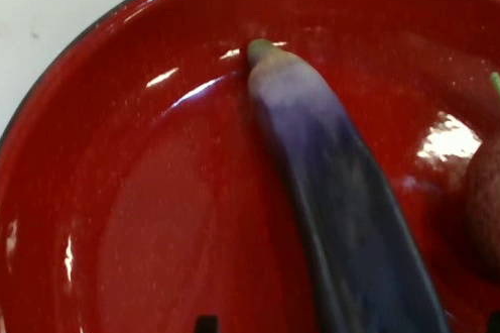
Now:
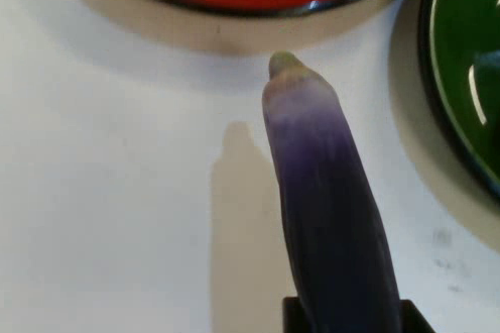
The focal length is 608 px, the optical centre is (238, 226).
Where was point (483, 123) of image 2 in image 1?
out of view
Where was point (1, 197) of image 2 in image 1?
out of view
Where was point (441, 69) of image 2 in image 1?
out of view
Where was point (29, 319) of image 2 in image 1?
out of view
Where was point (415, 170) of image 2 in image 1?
out of view
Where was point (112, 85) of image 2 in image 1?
out of view
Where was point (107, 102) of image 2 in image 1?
out of view
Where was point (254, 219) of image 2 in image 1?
out of view
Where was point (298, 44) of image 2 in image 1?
out of view
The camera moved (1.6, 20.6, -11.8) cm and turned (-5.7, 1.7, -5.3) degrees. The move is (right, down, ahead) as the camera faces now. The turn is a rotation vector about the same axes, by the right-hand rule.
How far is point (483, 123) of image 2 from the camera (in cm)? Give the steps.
Match in image 1: out of view, so can't triangulate
Estimated depth ≈ 31.2 cm
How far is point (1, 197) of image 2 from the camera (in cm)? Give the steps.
Match in image 1: out of view, so can't triangulate
Estimated depth ≈ 30.2 cm
